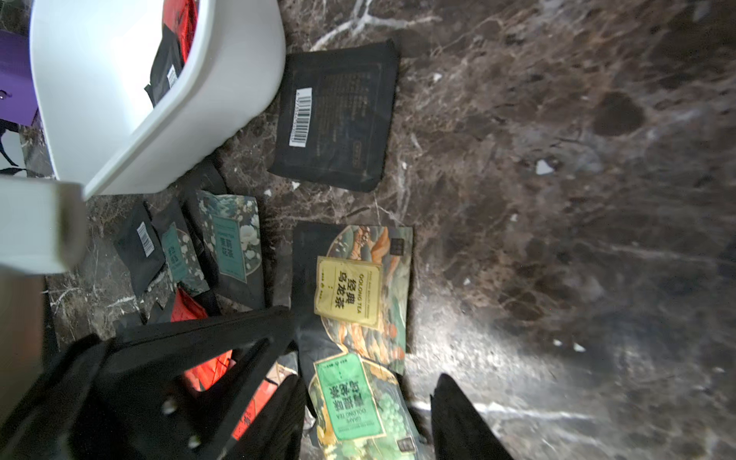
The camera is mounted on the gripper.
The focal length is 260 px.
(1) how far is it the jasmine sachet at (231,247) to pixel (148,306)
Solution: 7.4 inches
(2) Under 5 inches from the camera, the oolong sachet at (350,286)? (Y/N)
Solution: N
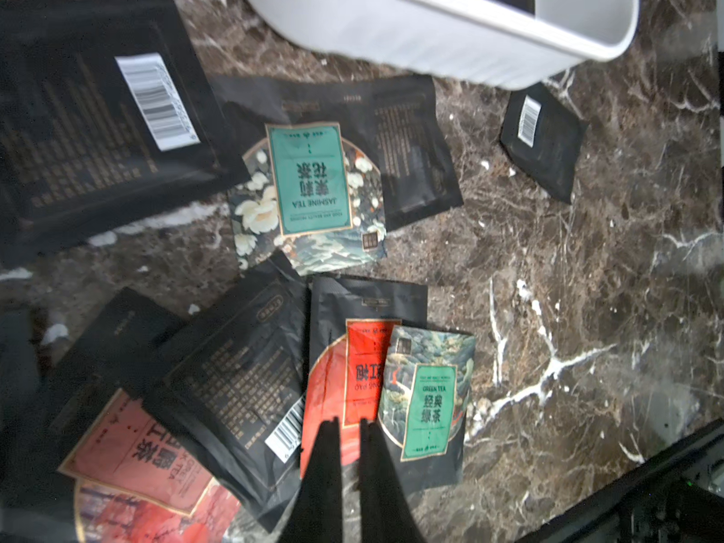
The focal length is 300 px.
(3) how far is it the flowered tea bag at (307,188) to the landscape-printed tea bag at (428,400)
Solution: 5.0 inches
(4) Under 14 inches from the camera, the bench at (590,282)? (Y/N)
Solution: Y
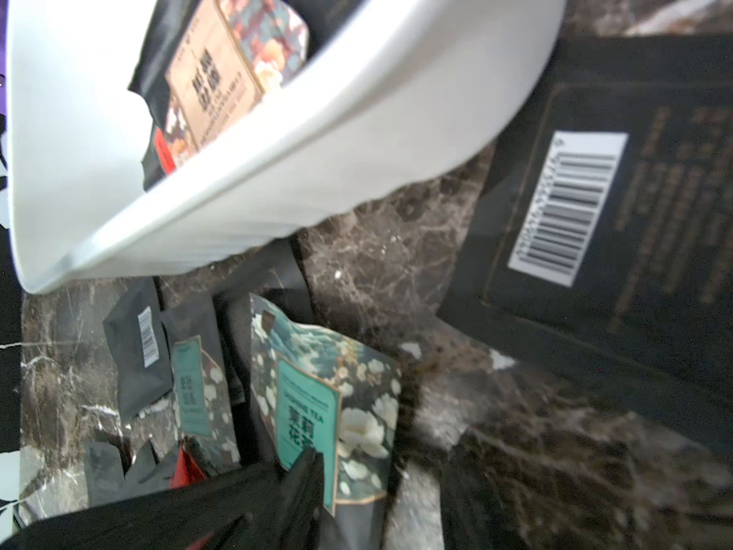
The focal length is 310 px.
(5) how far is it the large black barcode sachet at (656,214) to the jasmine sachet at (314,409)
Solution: 4.4 inches
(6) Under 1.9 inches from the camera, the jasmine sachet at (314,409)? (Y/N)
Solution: N
